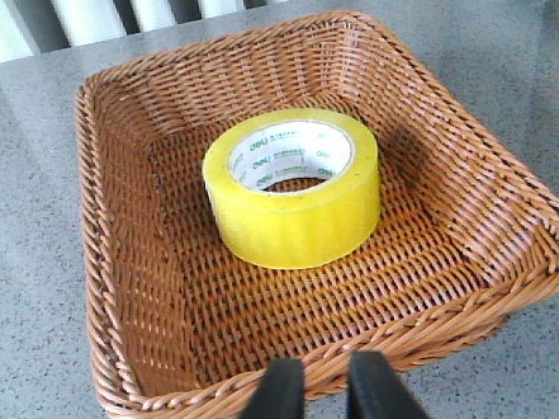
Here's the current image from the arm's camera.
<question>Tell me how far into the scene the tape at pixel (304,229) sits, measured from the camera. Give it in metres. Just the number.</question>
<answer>0.362</answer>
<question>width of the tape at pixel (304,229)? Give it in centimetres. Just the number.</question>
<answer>10.3</answer>
